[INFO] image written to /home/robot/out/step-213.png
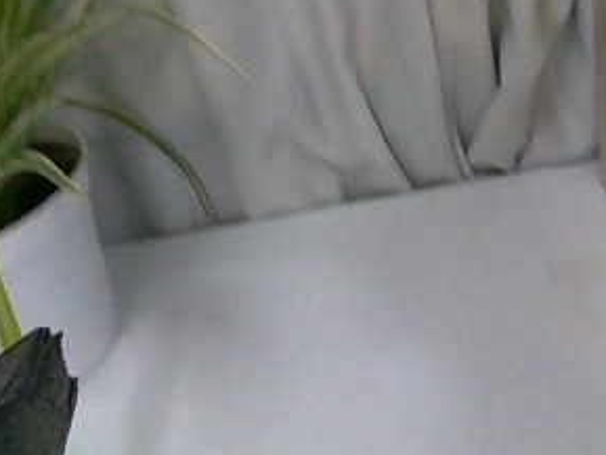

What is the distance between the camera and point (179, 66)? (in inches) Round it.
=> 24 inches
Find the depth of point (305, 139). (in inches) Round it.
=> 24 inches
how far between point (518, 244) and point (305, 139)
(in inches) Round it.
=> 7 inches
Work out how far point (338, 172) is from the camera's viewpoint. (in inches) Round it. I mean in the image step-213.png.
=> 25 inches
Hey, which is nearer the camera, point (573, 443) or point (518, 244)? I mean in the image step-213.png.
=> Point (573, 443)
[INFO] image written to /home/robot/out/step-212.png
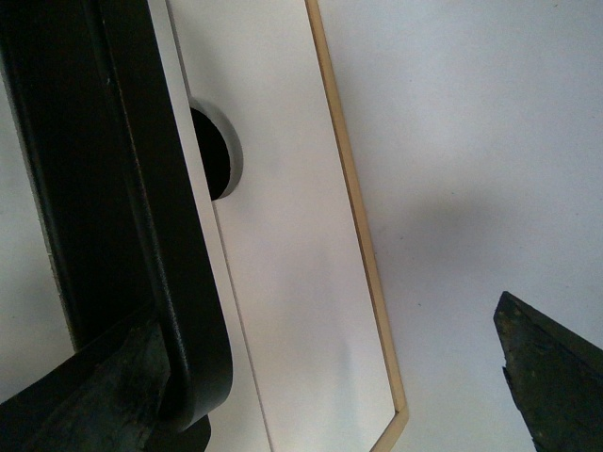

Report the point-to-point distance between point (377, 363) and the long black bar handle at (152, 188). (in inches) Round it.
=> 7 inches
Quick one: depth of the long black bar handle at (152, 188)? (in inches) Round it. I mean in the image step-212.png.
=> 3 inches
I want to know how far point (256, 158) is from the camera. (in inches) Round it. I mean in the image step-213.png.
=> 25 inches
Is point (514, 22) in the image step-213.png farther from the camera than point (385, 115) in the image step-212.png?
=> Yes
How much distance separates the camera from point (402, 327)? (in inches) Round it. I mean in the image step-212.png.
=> 9 inches
